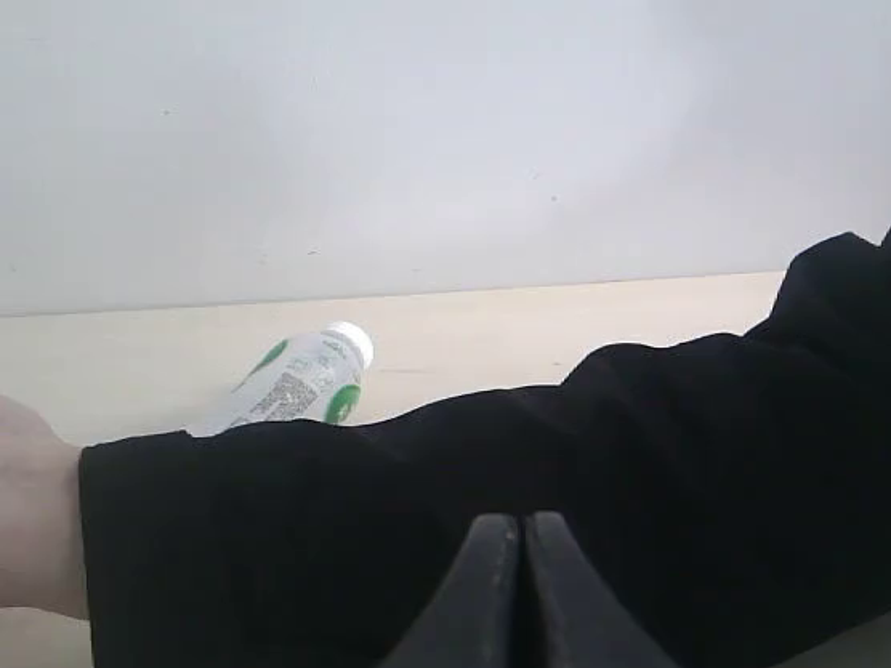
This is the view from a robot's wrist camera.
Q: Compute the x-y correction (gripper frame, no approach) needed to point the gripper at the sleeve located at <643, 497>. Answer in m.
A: right by 0.045 meters and down by 0.066 meters
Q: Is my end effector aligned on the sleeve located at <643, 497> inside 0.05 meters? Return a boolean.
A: false
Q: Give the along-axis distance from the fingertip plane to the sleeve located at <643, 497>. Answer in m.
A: 0.133 meters
